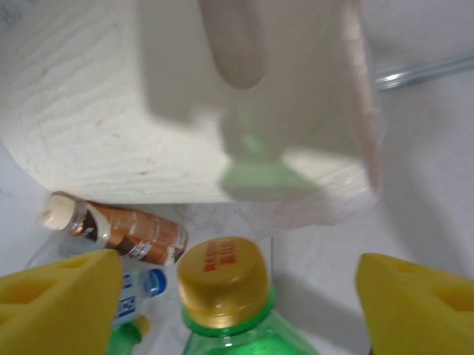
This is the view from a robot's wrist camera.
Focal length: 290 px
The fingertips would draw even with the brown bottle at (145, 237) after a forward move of 18.3 cm.
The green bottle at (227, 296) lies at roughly 8.5 cm from the camera.
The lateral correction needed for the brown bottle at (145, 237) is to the left.
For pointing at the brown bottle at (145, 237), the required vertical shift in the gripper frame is down.
